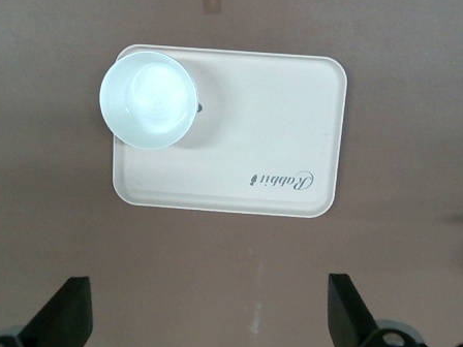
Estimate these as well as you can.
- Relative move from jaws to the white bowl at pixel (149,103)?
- 10.5 centimetres to the left; 6.7 centimetres up; 36.8 centimetres forward
